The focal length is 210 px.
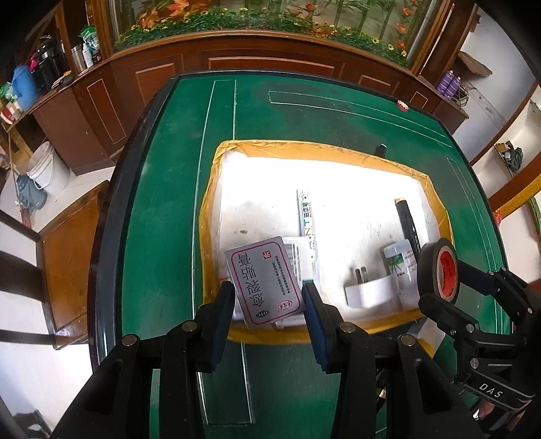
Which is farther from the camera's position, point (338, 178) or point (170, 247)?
point (338, 178)

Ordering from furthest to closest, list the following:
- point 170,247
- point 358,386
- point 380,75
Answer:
1. point 380,75
2. point 170,247
3. point 358,386

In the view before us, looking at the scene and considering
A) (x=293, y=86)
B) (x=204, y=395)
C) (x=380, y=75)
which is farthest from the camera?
(x=380, y=75)

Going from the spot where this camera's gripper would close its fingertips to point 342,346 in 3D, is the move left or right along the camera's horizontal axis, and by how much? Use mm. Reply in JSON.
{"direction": "right", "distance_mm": 29}

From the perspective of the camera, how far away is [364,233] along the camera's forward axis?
0.226 meters

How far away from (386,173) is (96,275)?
0.388m

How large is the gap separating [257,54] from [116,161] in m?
1.127

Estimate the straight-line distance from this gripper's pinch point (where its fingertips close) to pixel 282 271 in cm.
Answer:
2.7

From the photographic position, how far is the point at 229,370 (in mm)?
163

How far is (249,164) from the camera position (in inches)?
9.12

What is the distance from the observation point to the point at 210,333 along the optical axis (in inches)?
2.89

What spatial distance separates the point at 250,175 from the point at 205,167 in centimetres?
6.5

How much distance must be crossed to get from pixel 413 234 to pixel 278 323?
200mm

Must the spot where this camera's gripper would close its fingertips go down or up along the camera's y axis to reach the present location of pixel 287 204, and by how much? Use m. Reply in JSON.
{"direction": "up", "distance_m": 0.066}

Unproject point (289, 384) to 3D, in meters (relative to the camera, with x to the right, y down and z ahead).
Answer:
(0.022, 0.149, 0.163)

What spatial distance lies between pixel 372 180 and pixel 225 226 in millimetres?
199

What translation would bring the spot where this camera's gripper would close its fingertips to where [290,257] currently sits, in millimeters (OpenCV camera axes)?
(20, -14, 42)

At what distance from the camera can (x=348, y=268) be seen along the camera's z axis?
210 mm

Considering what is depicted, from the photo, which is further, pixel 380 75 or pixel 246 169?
pixel 380 75

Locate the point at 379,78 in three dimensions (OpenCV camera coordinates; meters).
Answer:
(0.686, -0.944, 0.865)

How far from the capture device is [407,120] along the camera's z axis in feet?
1.283

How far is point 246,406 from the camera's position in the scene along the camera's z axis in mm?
149

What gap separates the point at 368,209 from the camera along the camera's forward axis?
0.772ft

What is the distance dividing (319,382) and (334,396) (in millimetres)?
28

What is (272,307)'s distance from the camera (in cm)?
10.3

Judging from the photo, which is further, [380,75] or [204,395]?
[380,75]

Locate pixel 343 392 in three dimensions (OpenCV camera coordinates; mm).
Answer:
(23, 49, 46)
